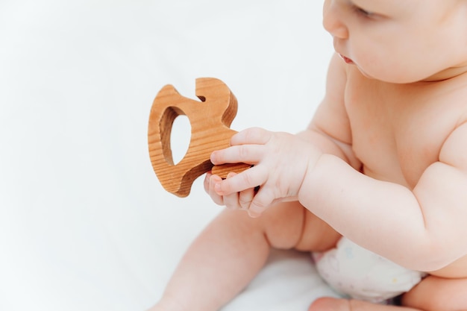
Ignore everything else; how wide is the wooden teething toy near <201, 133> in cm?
approx. 8.7 cm
